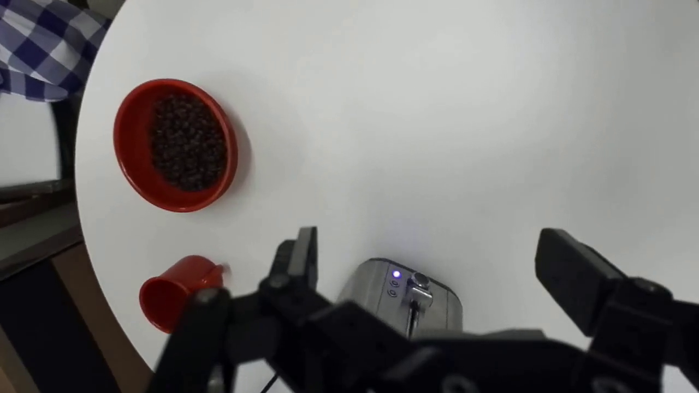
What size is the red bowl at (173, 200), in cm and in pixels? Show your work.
Physical size ≈ 17.5 cm
Edge pixels: (135, 88), (214, 200)
Apparent size = √((214 - 135)² + (200 - 88)²) = 137 px
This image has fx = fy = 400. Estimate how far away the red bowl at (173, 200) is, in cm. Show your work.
Distance from the camera = focal length × physical size / apparent size = 400 × 17.5 / 137 = 51.1 cm
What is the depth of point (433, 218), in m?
0.510
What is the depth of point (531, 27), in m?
0.421
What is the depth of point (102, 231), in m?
0.662
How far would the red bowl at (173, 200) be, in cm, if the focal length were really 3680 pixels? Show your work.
Distance from the camera = focal length × physical size / apparent size = 3680 × 17.5 / 137 = 470.1 cm
